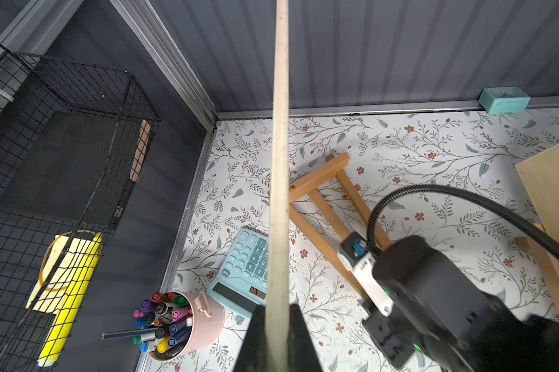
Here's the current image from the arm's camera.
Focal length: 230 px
> Quick one: is the teal box under 10 cm wide? Return a boolean.
true
> How far into the scene is the teal box, counting from the camera? Tell me briefly.
44.8 cm, roughly.
> Checking: how far is the calculator from my camera right now? Tell me briefly.
About 44.4 cm from the camera.
